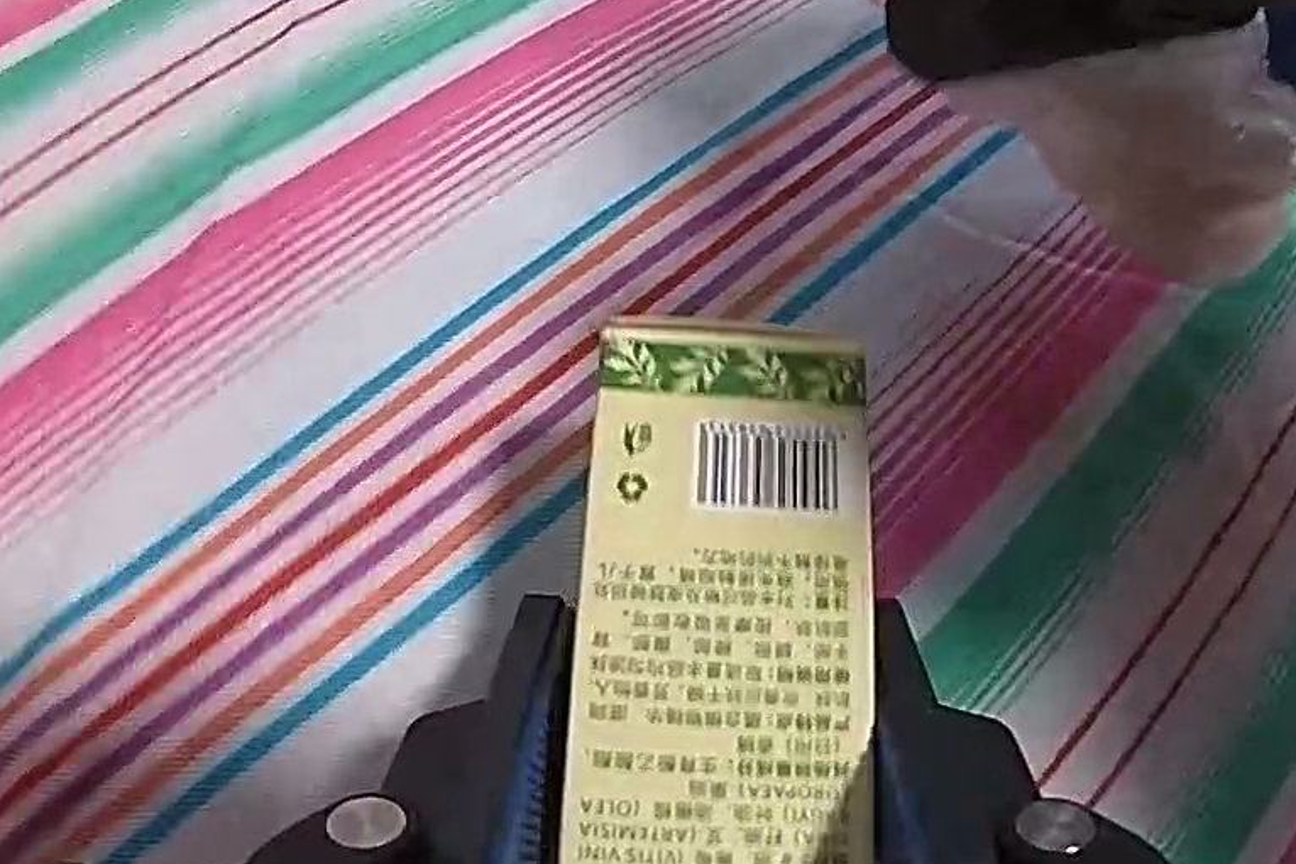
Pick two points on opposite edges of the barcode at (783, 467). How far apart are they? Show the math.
Real size ≈ 1.5 cm
Edges: (695, 464), (841, 469)
Apparent size = √((841 − 695)² + (469 − 464)²) = 146 px
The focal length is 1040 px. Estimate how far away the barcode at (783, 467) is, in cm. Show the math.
Depth = focal length × real size ÷ apparent size = 1040 × 1.5 ÷ 146 = 10.7 cm
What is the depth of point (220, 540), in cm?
13.0
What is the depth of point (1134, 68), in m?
0.129
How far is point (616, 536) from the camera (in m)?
0.104
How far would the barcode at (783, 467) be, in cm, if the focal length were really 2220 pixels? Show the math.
Depth = focal length × real size ÷ apparent size = 2220 × 1.5 ÷ 146 = 22.8 cm
